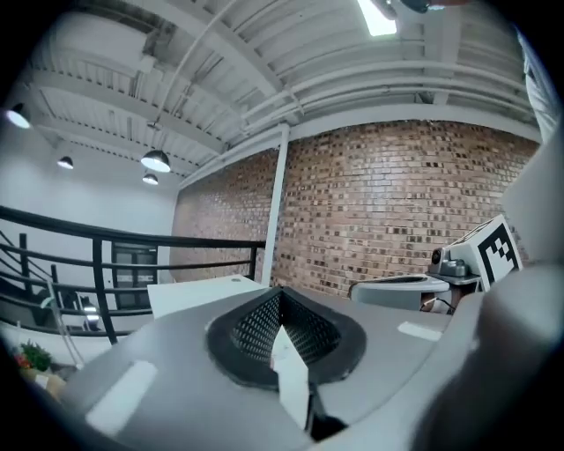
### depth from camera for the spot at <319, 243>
1.3 meters

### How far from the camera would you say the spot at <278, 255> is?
1.6 meters

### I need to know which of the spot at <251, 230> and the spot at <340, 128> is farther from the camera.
The spot at <251, 230>

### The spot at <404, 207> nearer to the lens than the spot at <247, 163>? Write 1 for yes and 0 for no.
1

